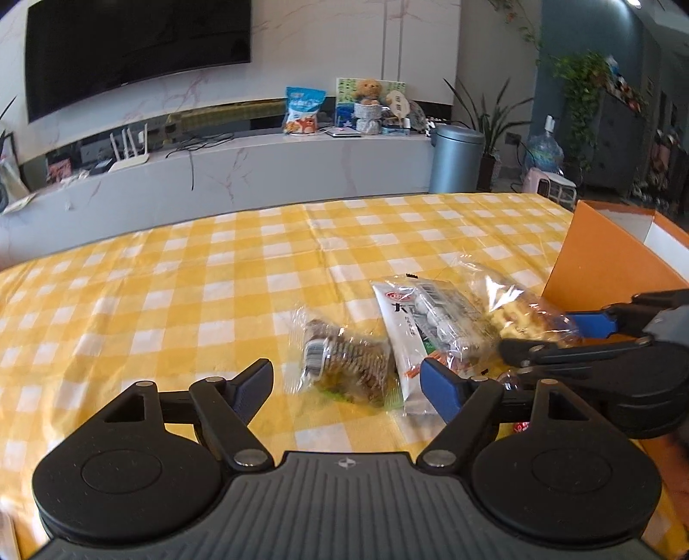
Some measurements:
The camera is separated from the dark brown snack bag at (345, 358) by 18.8 cm.
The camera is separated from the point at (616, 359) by 10.5 cm.
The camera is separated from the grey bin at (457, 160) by 140.3 cm.
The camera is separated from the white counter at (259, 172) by 132.9 cm.
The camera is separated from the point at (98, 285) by 28.3 cm.
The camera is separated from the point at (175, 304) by 26.7 cm.
